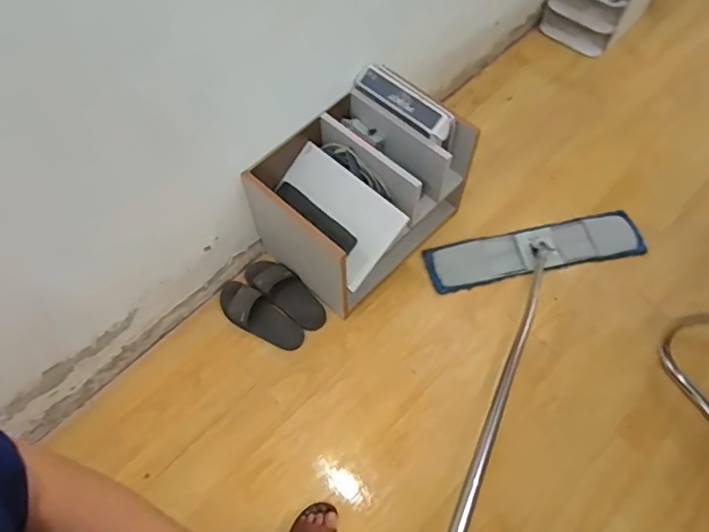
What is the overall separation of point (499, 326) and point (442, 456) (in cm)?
37.3

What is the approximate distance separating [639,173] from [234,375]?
1.345 metres

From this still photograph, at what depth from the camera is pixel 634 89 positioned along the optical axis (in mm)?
1834

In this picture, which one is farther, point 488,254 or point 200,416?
point 488,254

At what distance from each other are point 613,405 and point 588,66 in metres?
1.186

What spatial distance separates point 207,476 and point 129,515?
0.917 m

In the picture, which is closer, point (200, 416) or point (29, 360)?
point (29, 360)

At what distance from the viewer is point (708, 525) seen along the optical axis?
1.202m

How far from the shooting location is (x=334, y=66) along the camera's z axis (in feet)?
4.054

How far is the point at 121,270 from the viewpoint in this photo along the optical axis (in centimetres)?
110.3

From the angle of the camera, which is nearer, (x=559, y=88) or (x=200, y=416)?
(x=200, y=416)

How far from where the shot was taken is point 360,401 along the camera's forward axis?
1325 millimetres

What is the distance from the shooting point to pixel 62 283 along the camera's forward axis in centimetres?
99.2

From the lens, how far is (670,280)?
1.473 meters

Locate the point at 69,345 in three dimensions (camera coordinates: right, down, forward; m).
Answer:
(-0.615, 0.173, 1.169)

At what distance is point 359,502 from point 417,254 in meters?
0.662

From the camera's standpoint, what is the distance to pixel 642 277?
4.842 feet

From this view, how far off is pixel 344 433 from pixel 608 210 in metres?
1.006

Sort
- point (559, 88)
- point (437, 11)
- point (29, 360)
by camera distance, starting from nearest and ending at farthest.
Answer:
1. point (29, 360)
2. point (437, 11)
3. point (559, 88)

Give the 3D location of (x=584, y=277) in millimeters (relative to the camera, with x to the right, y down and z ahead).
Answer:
(627, 32, 1473)

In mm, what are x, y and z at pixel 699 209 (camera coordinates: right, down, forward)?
(1022, -169, 1598)

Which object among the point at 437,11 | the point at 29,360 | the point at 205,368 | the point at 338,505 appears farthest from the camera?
the point at 437,11

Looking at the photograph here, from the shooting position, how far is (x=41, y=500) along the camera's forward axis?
348 mm
